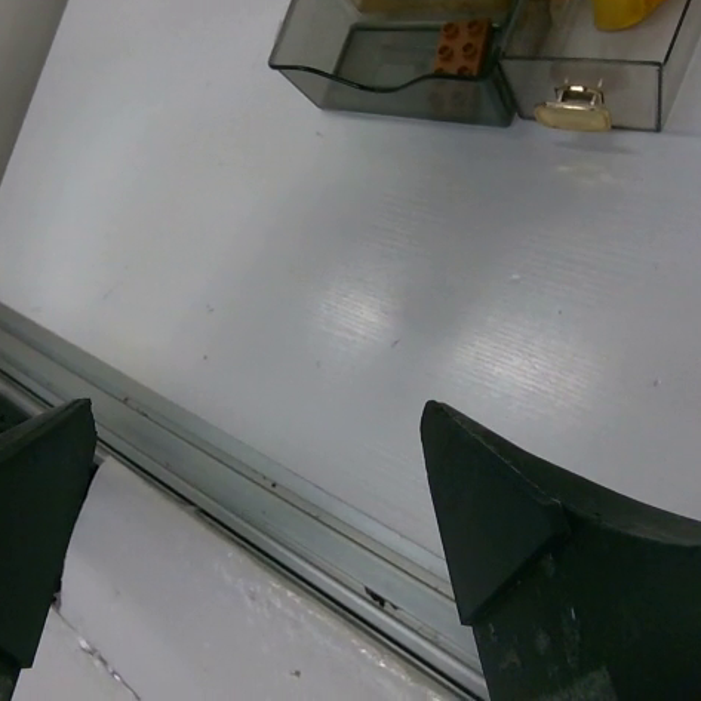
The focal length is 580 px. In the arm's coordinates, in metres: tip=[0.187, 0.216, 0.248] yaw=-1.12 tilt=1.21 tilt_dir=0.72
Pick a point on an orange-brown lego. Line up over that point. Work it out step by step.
Orange-brown lego: at (464, 40)
Where the gripper would land: (500, 459)
Error right in the picture ≈ 0.006 m, ignoring height (the point only appears left of the landing spot because of the viewpoint)
Error up in the picture ≈ 0.267 m
Picture right, in the arm's axes = (cos(yaw), sin(yaw)) = (cos(-1.12), sin(-1.12)) = (0.436, -0.900)
Picture up, in the arm's axes = (-sin(yaw), cos(yaw)) = (0.900, 0.436)
Move = error right · picture right + error up · picture up = 0.006 · (0.436, -0.900) + 0.267 · (0.900, 0.436) = (0.243, 0.111) m
Goal = tip + move = (0.187, 0.216) + (0.243, 0.111) = (0.430, 0.327) m
Distance to move = √(0.243² + 0.111²) = 0.267 m
Lined up before moving (within 0.02 m)? 0.267 ≥ 0.02, so no
